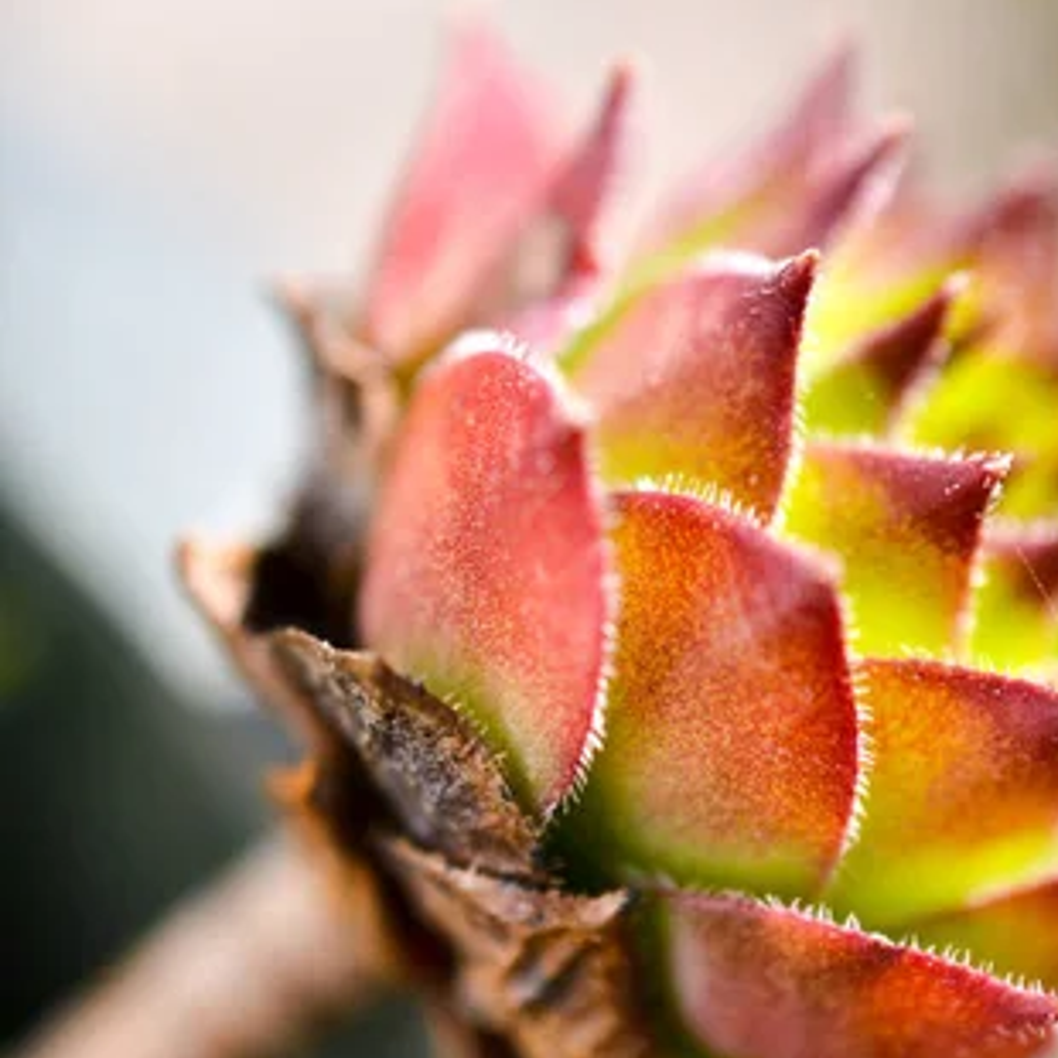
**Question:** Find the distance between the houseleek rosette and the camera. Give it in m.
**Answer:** 0.082 meters.

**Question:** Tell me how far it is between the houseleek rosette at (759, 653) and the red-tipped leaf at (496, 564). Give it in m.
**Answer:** 0.007 meters.

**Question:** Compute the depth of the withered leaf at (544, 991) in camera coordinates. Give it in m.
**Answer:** 0.088 meters.

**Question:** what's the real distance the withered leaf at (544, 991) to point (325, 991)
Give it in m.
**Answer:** 0.014 meters.

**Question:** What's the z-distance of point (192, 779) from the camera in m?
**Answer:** 0.116 meters.

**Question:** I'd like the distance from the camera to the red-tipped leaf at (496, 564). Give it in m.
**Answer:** 0.084 meters.

